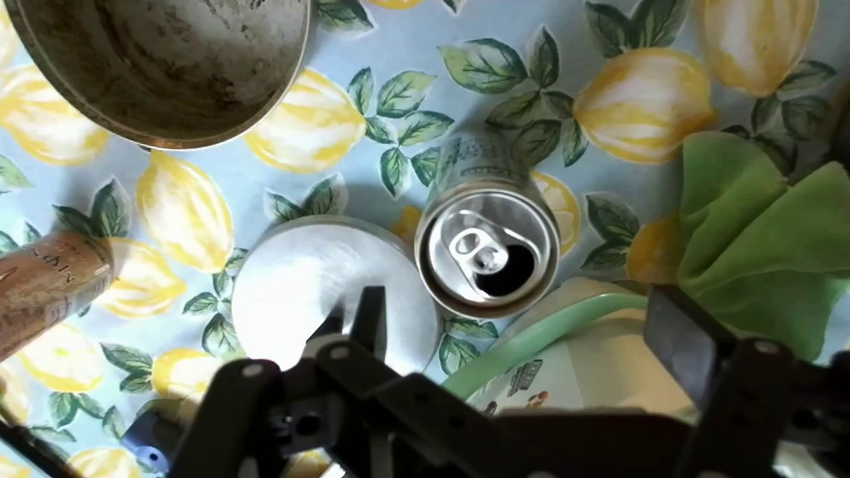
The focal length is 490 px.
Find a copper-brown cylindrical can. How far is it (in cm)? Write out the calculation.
Pixel: (49, 289)
Endpoints: (18, 249), (63, 318)
Size in the image = sqrt((63 - 18)**2 + (318 - 249)**2) = 82 px
Actual size ~ 5.3 cm
Distance = focal length * actual size / size in the image = 490 * 5.3 / 82 = 31.7 cm
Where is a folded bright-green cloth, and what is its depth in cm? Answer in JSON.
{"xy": [757, 245], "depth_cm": 28.5}
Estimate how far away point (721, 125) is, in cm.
30.3
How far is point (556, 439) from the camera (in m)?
0.088
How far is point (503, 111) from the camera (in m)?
0.309
